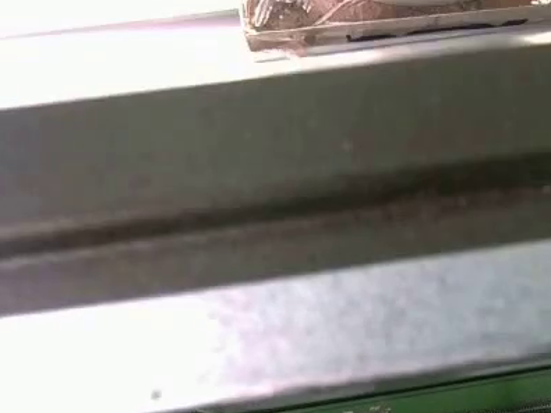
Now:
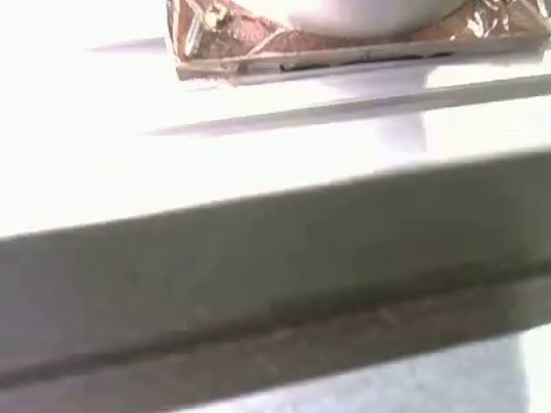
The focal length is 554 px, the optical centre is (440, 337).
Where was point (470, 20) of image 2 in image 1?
out of view
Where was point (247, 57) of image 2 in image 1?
[314, 27]
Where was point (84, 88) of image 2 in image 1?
[165, 59]
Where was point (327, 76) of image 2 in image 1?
[393, 46]
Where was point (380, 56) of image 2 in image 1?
[447, 25]
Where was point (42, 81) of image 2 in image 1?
[130, 53]
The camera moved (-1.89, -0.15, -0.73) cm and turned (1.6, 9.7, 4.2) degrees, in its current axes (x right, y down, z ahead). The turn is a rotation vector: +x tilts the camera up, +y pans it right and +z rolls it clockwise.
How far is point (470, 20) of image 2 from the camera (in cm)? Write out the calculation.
In image 1: out of view, so can't triangulate
Depth by eye ≈ 23.5 cm
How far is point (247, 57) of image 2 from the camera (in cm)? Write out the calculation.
In image 1: (314, 27)
Lens distortion: small
Without the rotation = (314, 27) rotated by (-1.6, -9.7, -4.2) degrees = (190, 44)
Disparity in x = 190 − 247 = -57 px
Pixels from centre = 190 − 440 = -250 px
Depth = (focal length × move right − pixels from centre × move ahead) / disparity = (554 × (-1.89) − (-250) × (-0.73)) / (-57) = (-1047.06 − 182.5) / (-57) = -1229.56 / (-57) = 21.6 cm
